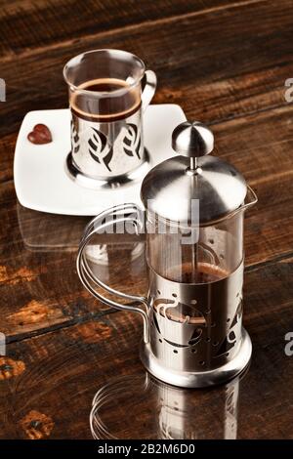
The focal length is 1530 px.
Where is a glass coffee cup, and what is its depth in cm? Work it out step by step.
Location: (107, 116)
Opposite edges: (104, 186), (109, 50)
Size in the image = sqrt((109 - 104)^2 + (186 - 50)^2) = 136 px
Actual size ≈ 10.4 cm
Depth = focal length * actual size / size in the image = 1530 * 10.4 / 136 = 117.0 cm
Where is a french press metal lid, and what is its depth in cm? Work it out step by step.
Location: (193, 179)
Opposite edges: (142, 187), (239, 173)
Size in the image = sqrt((239 - 142)^2 + (187 - 173)^2) = 98 px
Actual size ≈ 6.1 cm
Depth = focal length * actual size / size in the image = 1530 * 6.1 / 98 = 95.2 cm
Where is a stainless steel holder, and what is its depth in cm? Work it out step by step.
Location: (171, 333)
Opposite edges: (85, 229), (239, 372)
Size in the image = sqrt((239 - 85)^2 + (372 - 229)^2) = 210 px
Actual size ≈ 13.7 cm
Depth = focal length * actual size / size in the image = 1530 * 13.7 / 210 = 99.8 cm
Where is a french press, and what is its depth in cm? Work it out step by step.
Location: (187, 263)
Opposite edges: (185, 122), (190, 386)
Size in the image = sqrt((190 - 185)^2 + (386 - 122)^2) = 264 px
Actual size ≈ 17.0 cm
Depth = focal length * actual size / size in the image = 1530 * 17.0 / 264 = 98.5 cm
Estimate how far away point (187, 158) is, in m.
0.97
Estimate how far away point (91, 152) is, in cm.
117.2
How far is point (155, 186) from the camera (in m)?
0.95
